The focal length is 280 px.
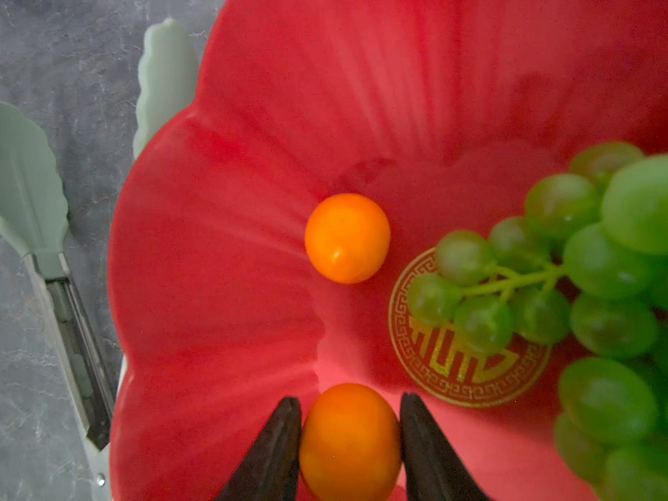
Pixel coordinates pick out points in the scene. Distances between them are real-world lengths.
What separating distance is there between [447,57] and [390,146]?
35mm

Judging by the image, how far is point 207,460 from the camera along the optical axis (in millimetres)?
107

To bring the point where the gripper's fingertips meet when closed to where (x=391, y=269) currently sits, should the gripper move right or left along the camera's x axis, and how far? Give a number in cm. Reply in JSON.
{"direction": "right", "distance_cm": 2.0}

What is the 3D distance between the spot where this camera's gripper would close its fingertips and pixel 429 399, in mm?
39

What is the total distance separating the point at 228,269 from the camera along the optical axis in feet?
0.398

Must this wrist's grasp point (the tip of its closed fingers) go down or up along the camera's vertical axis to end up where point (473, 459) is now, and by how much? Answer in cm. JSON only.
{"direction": "down", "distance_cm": 2.5}

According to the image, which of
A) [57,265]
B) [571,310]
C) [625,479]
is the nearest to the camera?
[625,479]

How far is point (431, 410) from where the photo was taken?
11.1 cm

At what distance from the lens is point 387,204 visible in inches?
4.75

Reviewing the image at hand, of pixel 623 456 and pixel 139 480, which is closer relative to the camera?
pixel 623 456

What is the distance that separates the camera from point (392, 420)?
86 mm

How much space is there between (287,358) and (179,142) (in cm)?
9.2

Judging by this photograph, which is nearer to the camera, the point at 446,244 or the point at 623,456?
the point at 623,456

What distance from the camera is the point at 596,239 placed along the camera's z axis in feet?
0.217

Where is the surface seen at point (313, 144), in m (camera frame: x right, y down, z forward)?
(-0.009, -0.043, 0.121)

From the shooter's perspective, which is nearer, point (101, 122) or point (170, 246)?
point (170, 246)

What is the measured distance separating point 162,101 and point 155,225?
59mm

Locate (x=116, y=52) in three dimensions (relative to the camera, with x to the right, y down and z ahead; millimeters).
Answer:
(-141, -121, 190)

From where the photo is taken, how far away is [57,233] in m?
0.189

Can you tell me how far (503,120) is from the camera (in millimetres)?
103

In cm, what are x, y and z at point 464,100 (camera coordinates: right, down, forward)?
(5.1, -5.5, 10.6)

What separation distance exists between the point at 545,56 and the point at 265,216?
117 millimetres

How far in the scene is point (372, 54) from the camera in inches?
4.15

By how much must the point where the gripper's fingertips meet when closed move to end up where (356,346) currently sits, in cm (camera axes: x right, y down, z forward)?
(0.6, -1.1, 2.9)

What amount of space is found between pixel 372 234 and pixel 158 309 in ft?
0.275

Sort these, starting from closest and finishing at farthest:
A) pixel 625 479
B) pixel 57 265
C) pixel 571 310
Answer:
pixel 625 479 < pixel 571 310 < pixel 57 265
